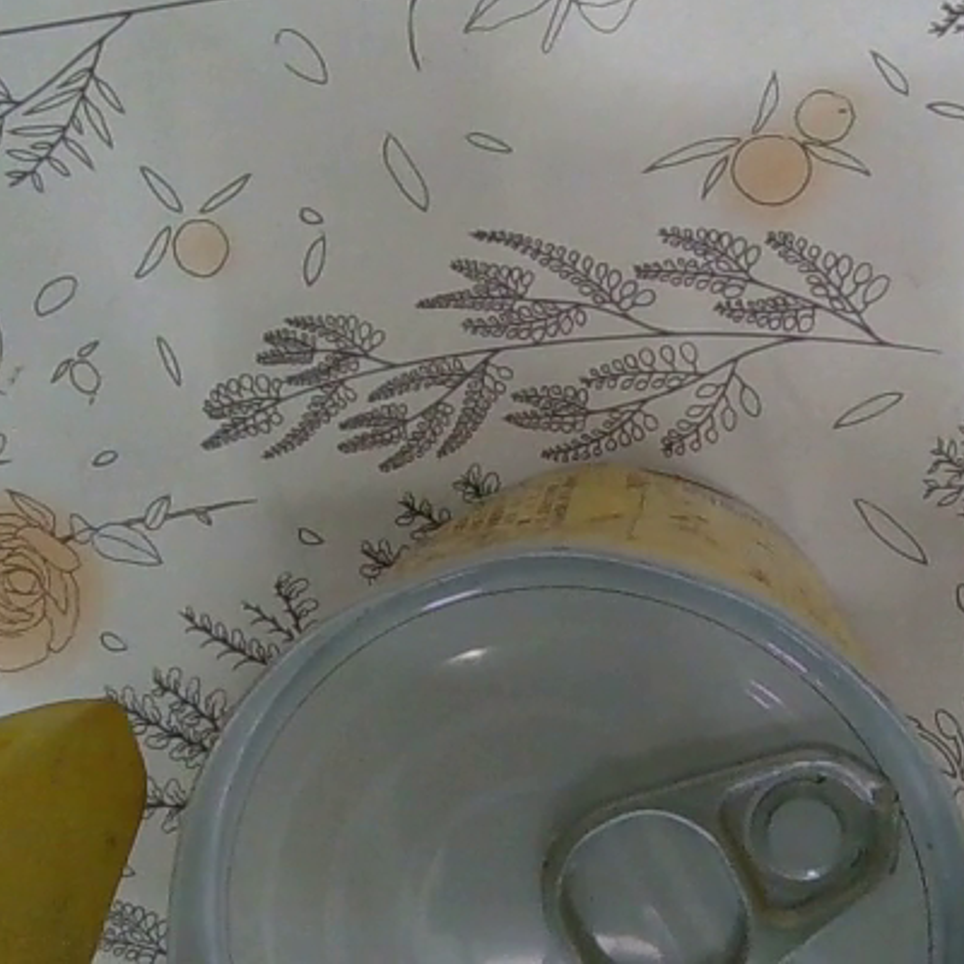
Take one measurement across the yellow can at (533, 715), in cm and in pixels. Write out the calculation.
Actual span ≈ 6.1 cm
Opposite edges: (237, 715), (897, 715)
Span in the image = 897 - 237 = 660 px
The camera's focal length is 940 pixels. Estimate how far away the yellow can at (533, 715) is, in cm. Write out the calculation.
Distance = focal length * actual span / span in the image = 940 * 6.1 / 660 = 8.7 cm
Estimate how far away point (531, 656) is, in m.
0.083
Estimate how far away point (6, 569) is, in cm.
15.3
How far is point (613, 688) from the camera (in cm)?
8.3
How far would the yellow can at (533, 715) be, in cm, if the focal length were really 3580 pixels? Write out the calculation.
Distance = focal length * actual span / span in the image = 3580 * 6.1 / 660 = 33.1 cm
